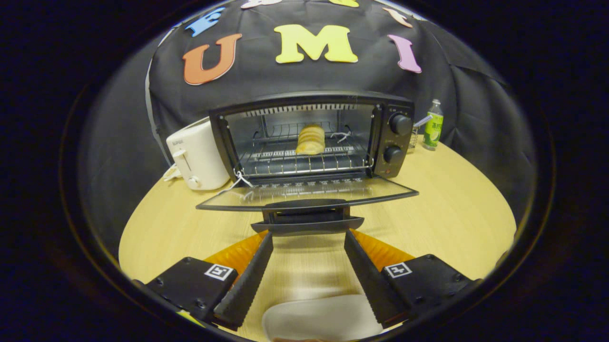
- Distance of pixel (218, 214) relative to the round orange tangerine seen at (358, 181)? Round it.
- There isn't a round orange tangerine in this view.
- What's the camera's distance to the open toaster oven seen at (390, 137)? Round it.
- I'd estimate 22cm.
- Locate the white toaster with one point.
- (198, 154)
